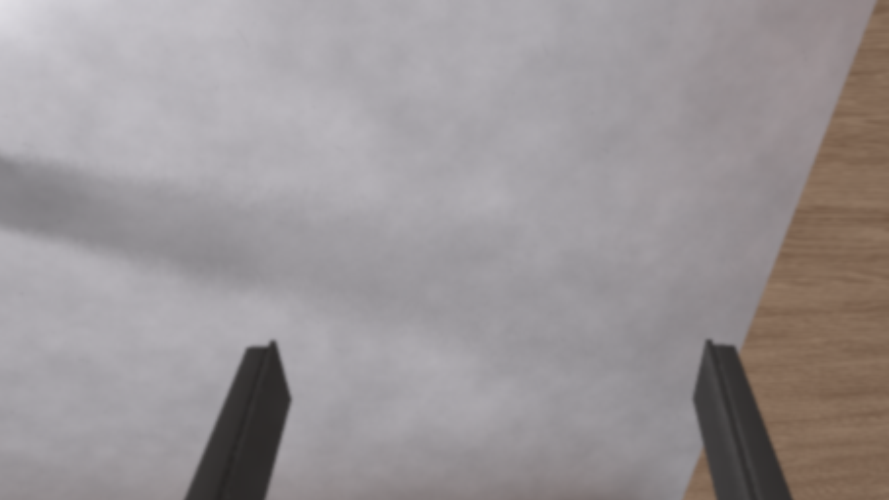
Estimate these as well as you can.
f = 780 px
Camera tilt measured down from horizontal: 51°
